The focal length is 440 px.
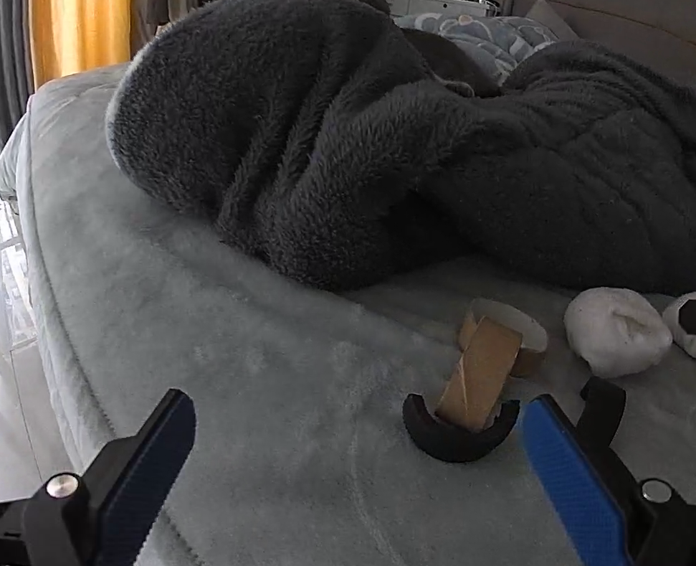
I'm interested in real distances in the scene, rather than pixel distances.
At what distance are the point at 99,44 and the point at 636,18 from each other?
7.105 feet

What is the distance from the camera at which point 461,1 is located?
5.719ft

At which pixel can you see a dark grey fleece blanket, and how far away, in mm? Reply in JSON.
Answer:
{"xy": [432, 159], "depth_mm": 219}

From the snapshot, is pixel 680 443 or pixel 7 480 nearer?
pixel 680 443

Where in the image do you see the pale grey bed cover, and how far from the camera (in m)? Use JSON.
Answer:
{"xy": [332, 518], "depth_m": 0.150}

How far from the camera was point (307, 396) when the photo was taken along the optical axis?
0.196 metres

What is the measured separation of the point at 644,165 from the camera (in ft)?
1.029

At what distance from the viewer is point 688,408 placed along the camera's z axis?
199mm

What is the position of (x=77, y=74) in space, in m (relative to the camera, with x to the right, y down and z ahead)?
(-0.635, -0.483, 0.804)

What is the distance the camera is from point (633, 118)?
1.150ft

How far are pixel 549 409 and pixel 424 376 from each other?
11.2 centimetres

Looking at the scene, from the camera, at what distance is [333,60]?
0.823ft

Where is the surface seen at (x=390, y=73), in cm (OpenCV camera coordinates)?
(2.8, -14.1, 27.3)

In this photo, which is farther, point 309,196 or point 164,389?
point 309,196

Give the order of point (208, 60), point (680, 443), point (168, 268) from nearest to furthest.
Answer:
1. point (680, 443)
2. point (208, 60)
3. point (168, 268)

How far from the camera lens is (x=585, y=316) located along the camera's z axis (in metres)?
0.227

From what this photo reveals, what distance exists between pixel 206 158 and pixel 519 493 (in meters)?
0.248

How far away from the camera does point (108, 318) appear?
0.765 ft

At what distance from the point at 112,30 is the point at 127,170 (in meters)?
1.575
